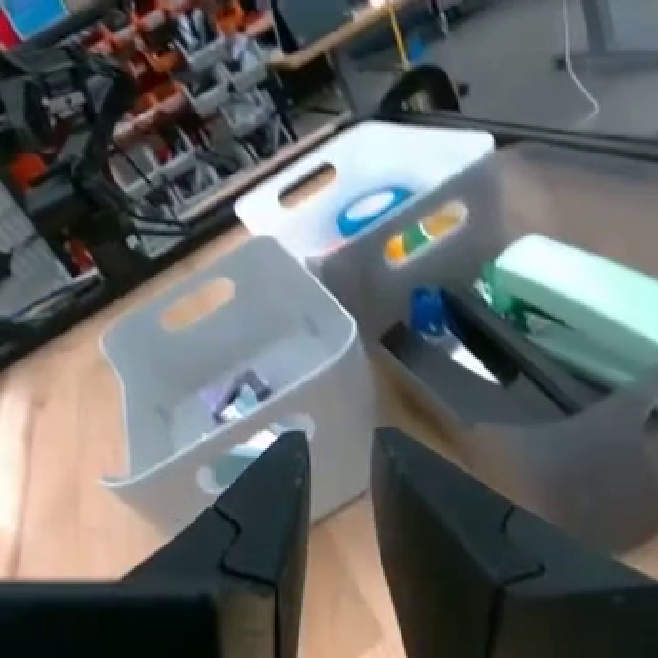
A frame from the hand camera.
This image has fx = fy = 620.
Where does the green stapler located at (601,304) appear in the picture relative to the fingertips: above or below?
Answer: Above.
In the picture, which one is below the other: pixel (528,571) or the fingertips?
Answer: Pixel (528,571).
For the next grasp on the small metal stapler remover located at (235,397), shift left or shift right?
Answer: Left.
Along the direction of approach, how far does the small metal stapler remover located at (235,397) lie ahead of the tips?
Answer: 0.296 m.
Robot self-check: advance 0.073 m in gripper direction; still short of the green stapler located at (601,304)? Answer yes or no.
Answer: Yes.
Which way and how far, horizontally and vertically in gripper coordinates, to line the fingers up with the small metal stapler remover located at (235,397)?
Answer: Left 0.040 m and down 0.127 m.
